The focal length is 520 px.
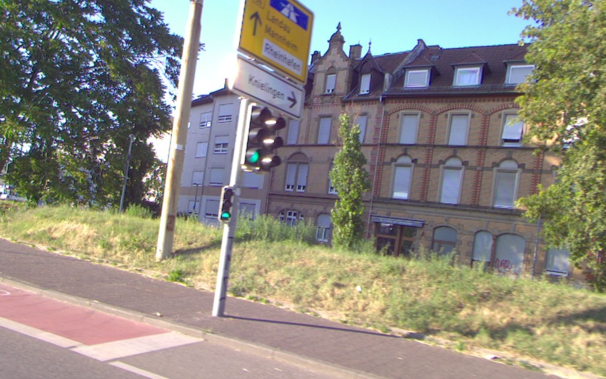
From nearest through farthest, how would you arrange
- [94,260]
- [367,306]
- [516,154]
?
[367,306] < [94,260] < [516,154]

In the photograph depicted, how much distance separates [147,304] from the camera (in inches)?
292

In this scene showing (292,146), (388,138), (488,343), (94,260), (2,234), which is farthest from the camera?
(292,146)

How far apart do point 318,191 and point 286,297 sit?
28.8 m

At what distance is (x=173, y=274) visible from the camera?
1036 centimetres

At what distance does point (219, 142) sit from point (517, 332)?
40149 mm

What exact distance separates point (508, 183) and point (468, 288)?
24549 millimetres

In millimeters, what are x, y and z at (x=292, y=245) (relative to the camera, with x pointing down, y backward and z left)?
(1212, -11501, 241)

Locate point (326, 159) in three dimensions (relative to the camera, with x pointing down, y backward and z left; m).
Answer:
(-2.06, -37.82, -1.59)

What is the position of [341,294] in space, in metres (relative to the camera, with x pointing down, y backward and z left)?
(1.79, -9.15, -0.68)

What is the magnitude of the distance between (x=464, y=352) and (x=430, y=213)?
2650 cm

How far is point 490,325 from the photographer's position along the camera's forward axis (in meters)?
8.03

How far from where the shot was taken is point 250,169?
7272 mm

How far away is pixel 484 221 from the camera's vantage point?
31.6 metres

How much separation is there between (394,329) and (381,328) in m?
0.20

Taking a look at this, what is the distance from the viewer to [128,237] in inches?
498

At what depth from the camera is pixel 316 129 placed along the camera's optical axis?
3872 cm

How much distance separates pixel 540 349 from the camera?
721cm

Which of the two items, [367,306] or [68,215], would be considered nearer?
[367,306]

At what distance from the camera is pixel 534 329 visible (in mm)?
7852

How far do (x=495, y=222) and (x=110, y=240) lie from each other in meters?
24.6

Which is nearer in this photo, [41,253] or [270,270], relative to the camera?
[270,270]

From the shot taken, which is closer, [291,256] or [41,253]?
[291,256]
